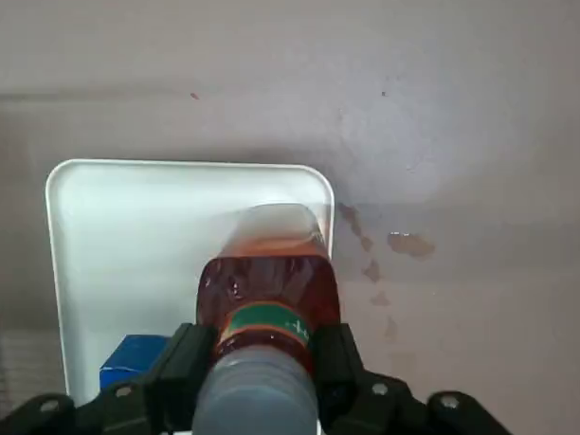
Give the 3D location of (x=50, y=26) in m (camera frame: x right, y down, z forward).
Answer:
(-0.211, -0.169, 0.323)

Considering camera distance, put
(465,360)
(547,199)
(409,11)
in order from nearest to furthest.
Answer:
(409,11) → (547,199) → (465,360)

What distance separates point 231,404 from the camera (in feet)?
0.312

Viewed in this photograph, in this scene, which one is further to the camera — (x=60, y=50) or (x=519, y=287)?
(x=519, y=287)

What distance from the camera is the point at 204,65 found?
0.328m

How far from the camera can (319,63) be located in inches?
12.85

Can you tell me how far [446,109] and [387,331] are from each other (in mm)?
221

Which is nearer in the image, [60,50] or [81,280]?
[60,50]

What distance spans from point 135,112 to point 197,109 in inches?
2.28

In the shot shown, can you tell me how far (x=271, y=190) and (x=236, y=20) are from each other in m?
0.151

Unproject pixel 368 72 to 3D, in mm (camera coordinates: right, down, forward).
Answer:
(69, -129, 328)

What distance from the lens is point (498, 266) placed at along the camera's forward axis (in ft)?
1.175

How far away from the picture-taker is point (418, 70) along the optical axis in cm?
32.7

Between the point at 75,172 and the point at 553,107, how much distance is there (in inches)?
17.52

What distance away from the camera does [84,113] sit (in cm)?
33.6

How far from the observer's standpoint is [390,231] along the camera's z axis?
353 millimetres

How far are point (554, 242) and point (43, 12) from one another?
51.6 centimetres

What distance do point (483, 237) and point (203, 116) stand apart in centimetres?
28.9

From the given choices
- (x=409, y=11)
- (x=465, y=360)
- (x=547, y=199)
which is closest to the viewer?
(x=409, y=11)

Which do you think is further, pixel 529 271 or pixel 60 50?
pixel 529 271

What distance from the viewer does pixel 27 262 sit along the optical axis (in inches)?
14.21

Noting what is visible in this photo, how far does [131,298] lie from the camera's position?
365 millimetres

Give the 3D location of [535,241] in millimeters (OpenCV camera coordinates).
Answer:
(238, 23, 353)
